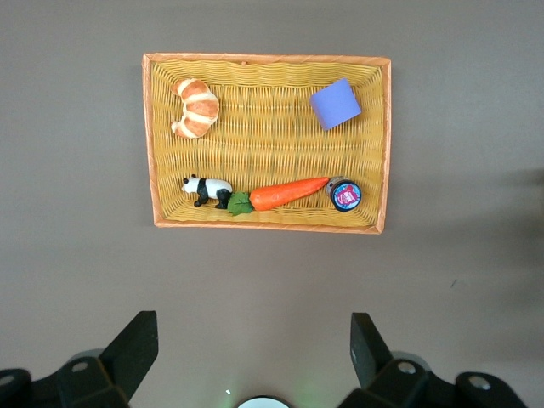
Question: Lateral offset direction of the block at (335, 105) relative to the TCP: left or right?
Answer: right

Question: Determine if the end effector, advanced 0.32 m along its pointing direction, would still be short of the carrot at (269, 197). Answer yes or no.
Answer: yes

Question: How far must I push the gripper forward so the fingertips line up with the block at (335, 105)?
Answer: 14.7 in

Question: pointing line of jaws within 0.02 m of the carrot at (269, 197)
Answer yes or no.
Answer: no

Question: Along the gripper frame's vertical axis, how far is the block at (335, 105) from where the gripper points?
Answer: up by 7.5 in

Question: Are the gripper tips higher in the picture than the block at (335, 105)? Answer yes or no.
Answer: no

